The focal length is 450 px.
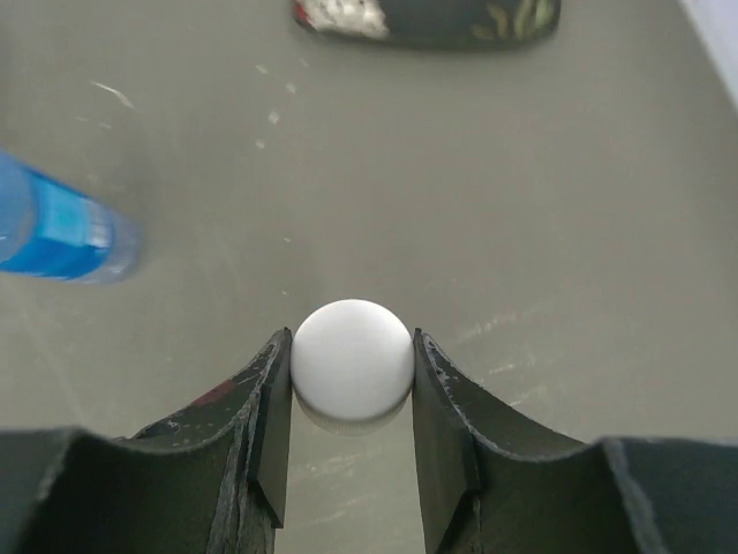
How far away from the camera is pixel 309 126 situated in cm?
33.9

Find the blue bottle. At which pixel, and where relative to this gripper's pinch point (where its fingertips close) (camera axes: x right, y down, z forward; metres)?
(63, 230), offset (-0.166, -0.048, 0.101)

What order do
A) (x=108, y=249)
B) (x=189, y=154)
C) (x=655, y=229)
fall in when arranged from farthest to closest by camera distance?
1. (x=189, y=154)
2. (x=655, y=229)
3. (x=108, y=249)

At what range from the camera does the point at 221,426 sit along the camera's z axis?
76mm

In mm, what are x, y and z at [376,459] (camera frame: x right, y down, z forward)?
(5, 121, 304)

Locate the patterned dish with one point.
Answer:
(427,16)

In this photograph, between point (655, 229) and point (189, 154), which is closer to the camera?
point (655, 229)

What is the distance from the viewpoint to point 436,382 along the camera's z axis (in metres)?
0.10

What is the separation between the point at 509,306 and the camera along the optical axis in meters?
0.31

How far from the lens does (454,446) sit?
0.240ft

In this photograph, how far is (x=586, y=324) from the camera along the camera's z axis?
30.9cm

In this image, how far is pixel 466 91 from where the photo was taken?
0.34 metres

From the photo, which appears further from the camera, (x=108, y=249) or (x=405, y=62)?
(x=405, y=62)

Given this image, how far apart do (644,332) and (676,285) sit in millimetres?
41

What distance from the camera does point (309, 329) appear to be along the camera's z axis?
137 mm

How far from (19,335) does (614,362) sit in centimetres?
42.6

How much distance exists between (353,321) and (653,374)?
0.859 ft

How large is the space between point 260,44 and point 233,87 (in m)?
0.04

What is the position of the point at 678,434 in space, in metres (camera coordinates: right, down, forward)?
(0.206, 0.102, 0.297)
